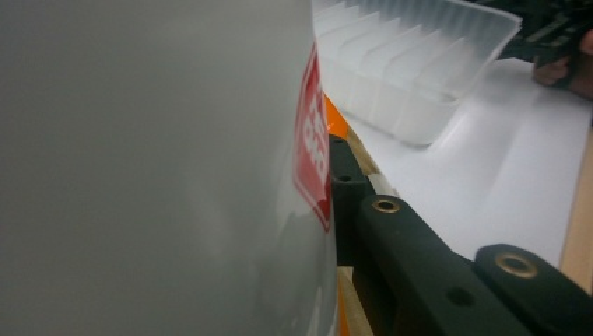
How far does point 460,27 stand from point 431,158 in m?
0.20

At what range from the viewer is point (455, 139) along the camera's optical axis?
28.8cm

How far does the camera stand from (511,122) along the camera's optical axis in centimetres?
32.3

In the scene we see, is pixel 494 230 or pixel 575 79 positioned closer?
pixel 494 230

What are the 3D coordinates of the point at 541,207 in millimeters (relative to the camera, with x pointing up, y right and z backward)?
(-30, 189, -232)

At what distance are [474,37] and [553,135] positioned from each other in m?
0.14

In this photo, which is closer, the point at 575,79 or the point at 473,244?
the point at 473,244

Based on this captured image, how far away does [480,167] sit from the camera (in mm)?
260

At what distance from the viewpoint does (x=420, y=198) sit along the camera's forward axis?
0.742ft

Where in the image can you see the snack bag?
(153, 168)

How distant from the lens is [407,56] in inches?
14.10

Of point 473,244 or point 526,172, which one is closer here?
point 473,244

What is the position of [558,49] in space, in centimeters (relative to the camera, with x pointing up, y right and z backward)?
(12.5, 27.5, -31.7)

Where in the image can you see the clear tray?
(420, 63)

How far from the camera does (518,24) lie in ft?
1.04

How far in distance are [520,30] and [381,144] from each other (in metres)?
0.25

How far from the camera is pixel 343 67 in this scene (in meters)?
0.26

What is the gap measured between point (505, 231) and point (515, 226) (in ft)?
0.04

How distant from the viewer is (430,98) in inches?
9.03
